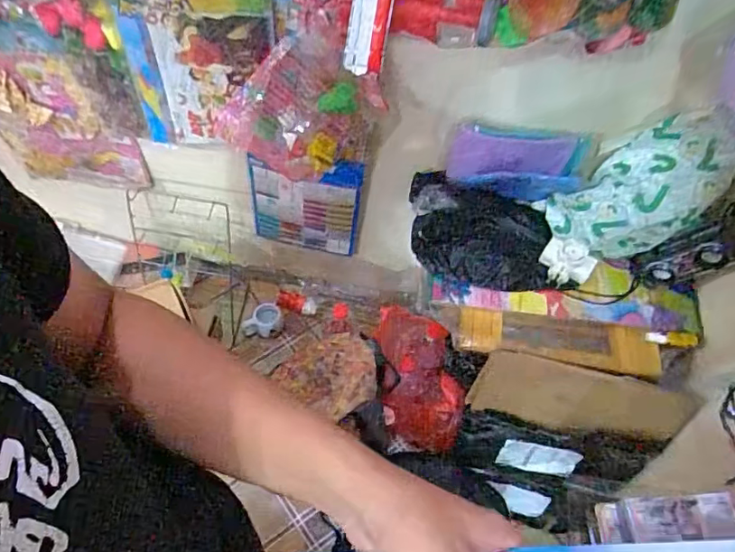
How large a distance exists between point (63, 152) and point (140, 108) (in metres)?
0.362

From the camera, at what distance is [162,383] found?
36.1 centimetres

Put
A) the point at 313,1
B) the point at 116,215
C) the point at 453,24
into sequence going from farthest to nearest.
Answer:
1. the point at 116,215
2. the point at 313,1
3. the point at 453,24

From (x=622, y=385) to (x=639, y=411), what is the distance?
7.8 centimetres

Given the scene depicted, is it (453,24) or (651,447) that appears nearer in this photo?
(453,24)

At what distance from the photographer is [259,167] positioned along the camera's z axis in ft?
3.923

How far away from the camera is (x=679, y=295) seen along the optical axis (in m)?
0.987

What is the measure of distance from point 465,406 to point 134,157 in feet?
3.010

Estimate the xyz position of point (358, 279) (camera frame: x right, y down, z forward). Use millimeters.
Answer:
(-25, 12, 1501)

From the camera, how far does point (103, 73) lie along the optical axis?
96.7 cm

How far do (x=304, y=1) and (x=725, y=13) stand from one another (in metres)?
0.601

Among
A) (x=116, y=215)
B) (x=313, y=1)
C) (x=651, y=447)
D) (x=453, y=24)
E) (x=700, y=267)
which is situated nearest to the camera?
(x=453, y=24)

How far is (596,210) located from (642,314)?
23.8cm

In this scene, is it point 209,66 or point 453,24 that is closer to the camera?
point 453,24

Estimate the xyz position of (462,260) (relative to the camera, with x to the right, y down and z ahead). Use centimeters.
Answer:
(18.1, -2.8, 106.3)

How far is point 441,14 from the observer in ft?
2.257

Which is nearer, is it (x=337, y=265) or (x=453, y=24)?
(x=453, y=24)

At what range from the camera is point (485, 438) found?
1.116m

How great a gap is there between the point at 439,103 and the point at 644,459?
2.557ft

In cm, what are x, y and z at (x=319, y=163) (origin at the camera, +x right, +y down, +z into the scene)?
(-8.8, -20.1, 99.4)

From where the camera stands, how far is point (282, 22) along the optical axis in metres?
0.911

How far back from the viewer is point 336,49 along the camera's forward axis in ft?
2.804

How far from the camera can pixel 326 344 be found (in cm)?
121.7
